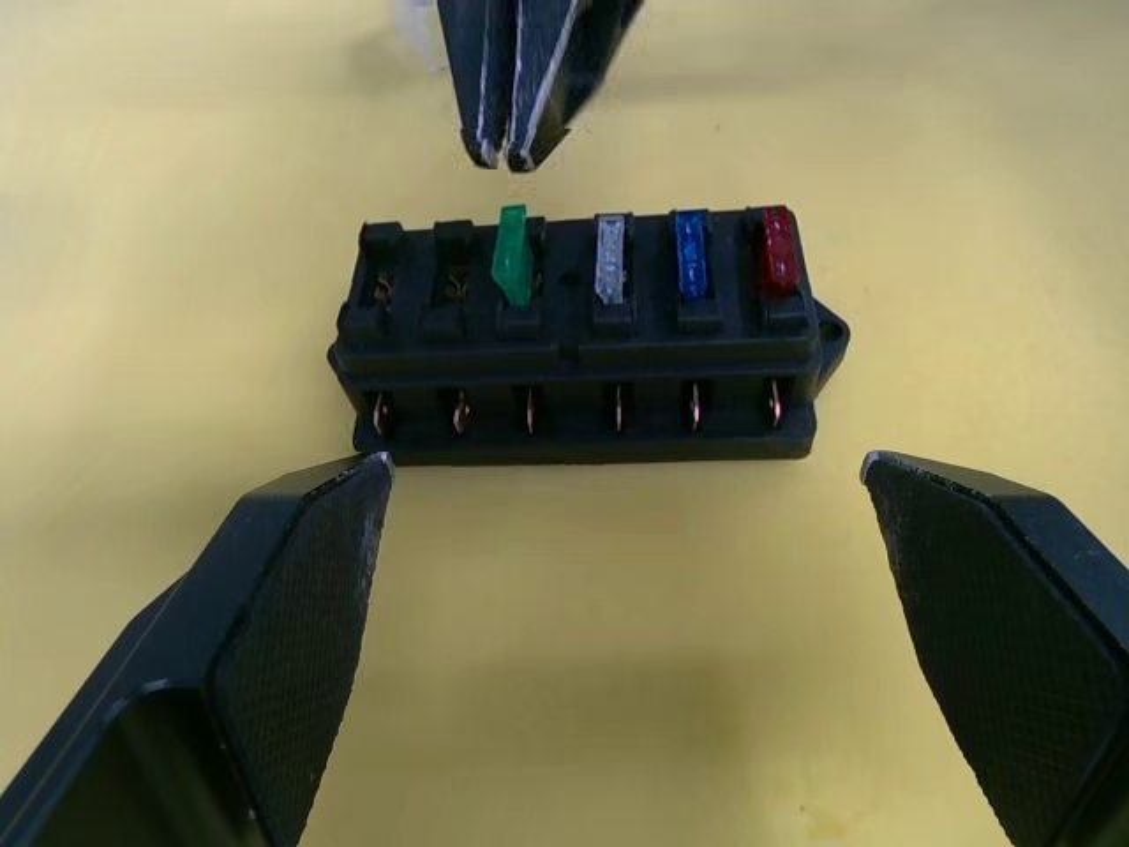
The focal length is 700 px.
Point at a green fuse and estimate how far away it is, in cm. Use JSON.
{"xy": [512, 272], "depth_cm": 12.8}
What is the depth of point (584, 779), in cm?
11.1
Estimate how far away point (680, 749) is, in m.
0.114
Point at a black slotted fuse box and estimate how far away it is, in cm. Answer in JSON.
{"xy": [523, 339], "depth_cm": 13.0}
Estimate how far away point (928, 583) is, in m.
0.084
